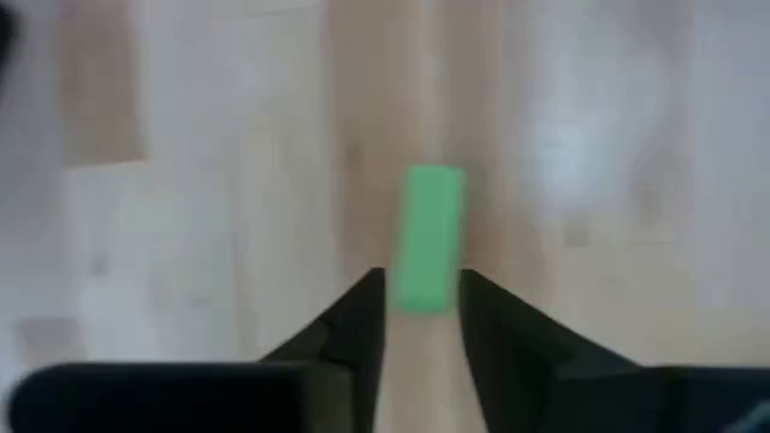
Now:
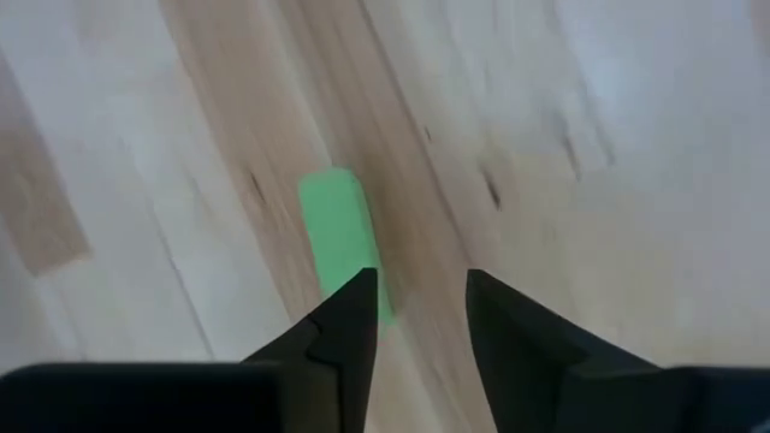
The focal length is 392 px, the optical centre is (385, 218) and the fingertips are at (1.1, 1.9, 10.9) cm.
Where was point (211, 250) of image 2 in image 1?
[285, 203]
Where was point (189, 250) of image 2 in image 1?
[260, 201]
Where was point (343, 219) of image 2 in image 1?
[438, 213]
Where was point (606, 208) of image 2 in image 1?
[666, 275]
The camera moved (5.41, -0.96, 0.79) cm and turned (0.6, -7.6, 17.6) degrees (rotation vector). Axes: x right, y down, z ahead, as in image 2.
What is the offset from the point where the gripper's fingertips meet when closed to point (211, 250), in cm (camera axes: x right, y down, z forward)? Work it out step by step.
In image 1: (285, 203)
Lens distortion: small
Without the rotation = (285, 203) rotated by (-0.6, 7.6, -17.6) degrees = (339, 230)
Shift in x = 339 - 211 = 128 px
Pixels from centre = 339 - 385 = -46 px
Depth = (focal length * move right - pixels from centre * move ahead) / shift = (392 * 5.41 - (-46) * 0.79) / 128 = (2120.72 - (-36.34)) / 128 = 2157.06 / 128 = 16.9 cm
Right of the camera = (x - centre x) * depth / focal length = (211 - 385) * 16.9 / 392 = -7.5 cm
Down from the camera = (y - centre y) * depth / focal length = (250 - 218) * 16.9 / 392 = 1.4 cm
From the fingertips = (right, down, depth) - fingertips = (-7.5, 1.4, 16.9) - (1.1, 1.9, 10.9) = (-8.6, -0.5, 6.0) cm
Between the fingers? no
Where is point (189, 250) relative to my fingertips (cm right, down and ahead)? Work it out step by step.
In image 1: (260, 201)
Lens distortion: small
Without the rotation = (260, 201) rotated by (-0.6, 7.6, -17.6) degrees = (316, 235)
Shift in x = 316 - 189 = 127 px
Pixels from centre = 316 - 385 = -69 px
Depth = (focal length * move right - pixels from centre * move ahead) / shift = (392 * 5.41 - (-69) * 0.79) / 127 = (2120.72 - (-54.51)) / 127 = 2175.23 / 127 = 17.1 cm
Right of the camera = (x - centre x) * depth / focal length = (189 - 385) * 17.1 / 392 = -8.6 cm
Down from the camera = (y - centre y) * depth / focal length = (250 - 218) * 17.1 / 392 = 1.4 cm
From the fingertips = (right, down, depth) - fingertips = (-8.6, 1.4, 17.1) - (1.1, 1.9, 10.9) = (-9.7, -0.5, 6.2) cm
Between the fingers? no
